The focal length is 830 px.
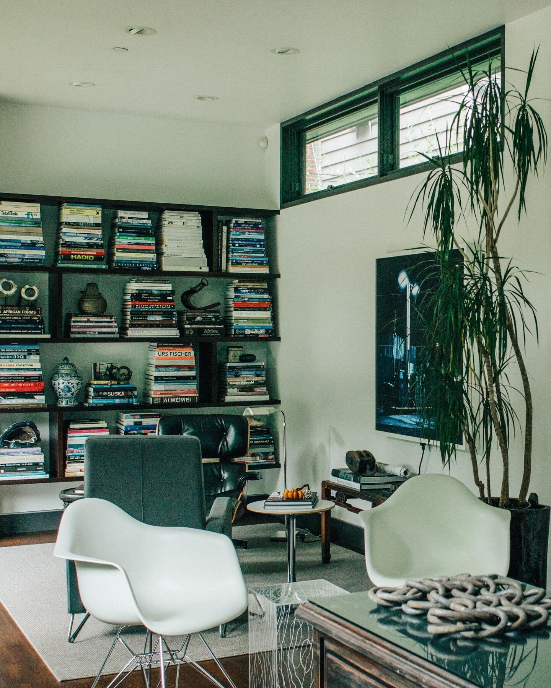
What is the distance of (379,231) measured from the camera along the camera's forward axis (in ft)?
17.7

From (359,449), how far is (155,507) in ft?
7.46

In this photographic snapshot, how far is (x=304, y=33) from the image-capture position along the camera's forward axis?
4484mm

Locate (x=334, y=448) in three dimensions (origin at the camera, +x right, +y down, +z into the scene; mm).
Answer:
(422, 745, 5926)

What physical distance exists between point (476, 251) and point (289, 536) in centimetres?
188

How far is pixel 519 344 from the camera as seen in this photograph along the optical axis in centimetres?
429

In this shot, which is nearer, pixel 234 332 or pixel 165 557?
pixel 165 557

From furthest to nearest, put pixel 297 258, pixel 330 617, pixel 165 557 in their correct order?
pixel 297 258, pixel 165 557, pixel 330 617

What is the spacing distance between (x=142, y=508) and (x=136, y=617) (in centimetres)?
83

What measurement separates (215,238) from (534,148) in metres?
2.97

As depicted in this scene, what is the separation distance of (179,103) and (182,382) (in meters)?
2.06

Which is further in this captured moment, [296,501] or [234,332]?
[234,332]

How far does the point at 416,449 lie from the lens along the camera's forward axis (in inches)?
200

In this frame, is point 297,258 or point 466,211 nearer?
point 466,211

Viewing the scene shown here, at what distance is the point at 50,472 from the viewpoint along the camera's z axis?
6.08 m

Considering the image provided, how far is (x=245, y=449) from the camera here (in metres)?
5.77

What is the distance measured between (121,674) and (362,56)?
11.8 ft

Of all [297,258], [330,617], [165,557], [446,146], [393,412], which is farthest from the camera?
[297,258]

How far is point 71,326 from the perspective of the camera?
6.00 m

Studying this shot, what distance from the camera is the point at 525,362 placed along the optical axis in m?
4.24

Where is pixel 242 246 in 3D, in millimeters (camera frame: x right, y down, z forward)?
(-260, -767, 6535)

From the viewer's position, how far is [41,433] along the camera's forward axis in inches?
242

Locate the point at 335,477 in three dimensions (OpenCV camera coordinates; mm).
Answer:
(372, 831, 5168)
